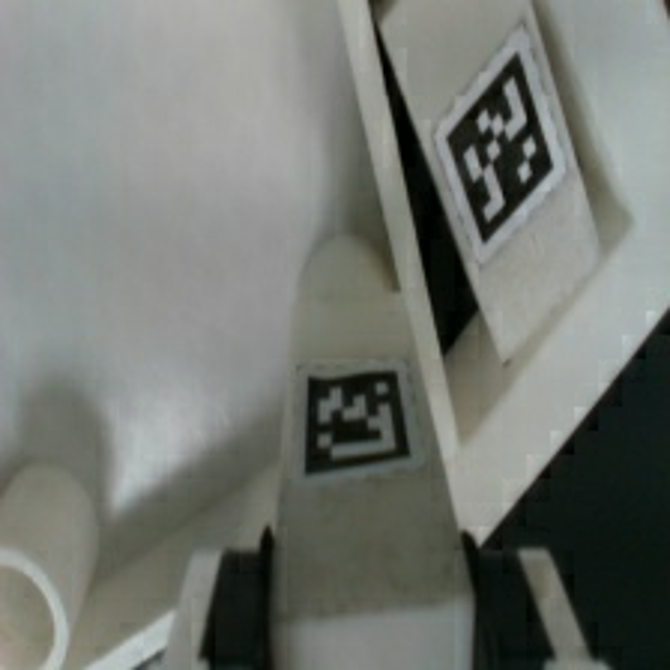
Identify the one closer to the camera: pixel (605,216) or pixel (578,614). pixel (605,216)
delta depth pixel (124,611) vs pixel (581,58)? 0.058 metres
Tell me the distance from the camera to pixel (587,405). 0.137 metres
How far is pixel (67,177) from me, looking through this camera? 0.142 metres
Distance of pixel (195,414) from camera < 0.3 metres? yep
Between pixel (581,58) and pixel (195,414), how far is it? 0.130 metres
